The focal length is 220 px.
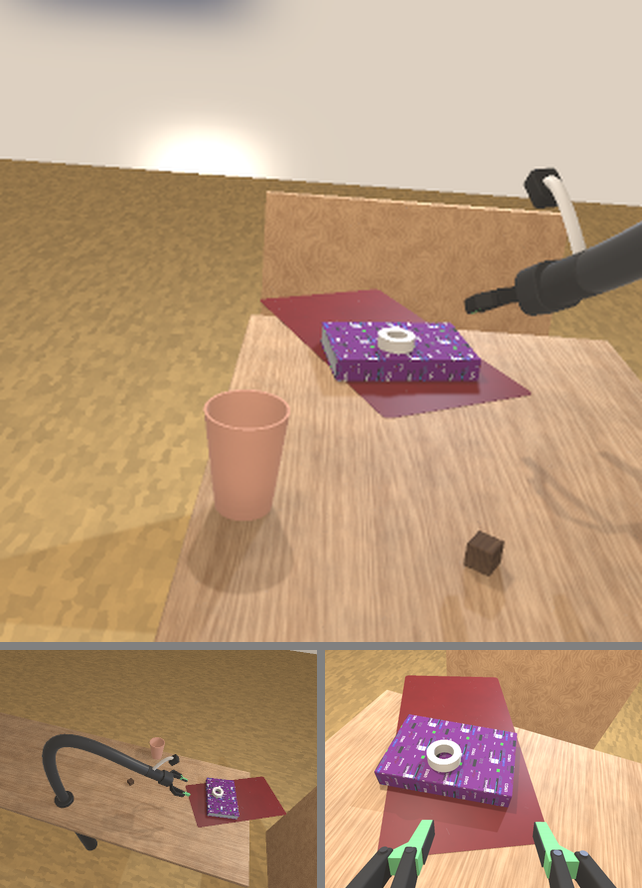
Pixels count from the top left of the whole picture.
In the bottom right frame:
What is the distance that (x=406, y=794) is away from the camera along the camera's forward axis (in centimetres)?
36.1

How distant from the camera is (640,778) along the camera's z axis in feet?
1.423

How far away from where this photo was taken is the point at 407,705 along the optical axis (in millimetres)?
504

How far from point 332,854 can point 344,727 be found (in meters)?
0.256

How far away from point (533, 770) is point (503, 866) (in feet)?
0.610

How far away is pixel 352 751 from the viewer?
407 millimetres

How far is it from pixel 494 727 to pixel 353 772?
282mm

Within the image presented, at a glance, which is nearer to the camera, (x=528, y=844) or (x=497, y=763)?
(x=528, y=844)

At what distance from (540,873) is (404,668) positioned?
1.929 m

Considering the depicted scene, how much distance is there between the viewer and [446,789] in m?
0.350

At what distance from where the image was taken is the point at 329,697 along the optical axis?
1485mm

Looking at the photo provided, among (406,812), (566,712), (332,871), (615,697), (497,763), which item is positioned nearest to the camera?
(332,871)

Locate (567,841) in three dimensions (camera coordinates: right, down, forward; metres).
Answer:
(0.126, 0.108, 0.338)

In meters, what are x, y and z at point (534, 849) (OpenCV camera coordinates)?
(0.074, 0.117, 0.324)

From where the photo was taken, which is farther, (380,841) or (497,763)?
(497,763)

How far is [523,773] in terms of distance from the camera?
1.350ft

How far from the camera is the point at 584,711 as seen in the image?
0.800 m

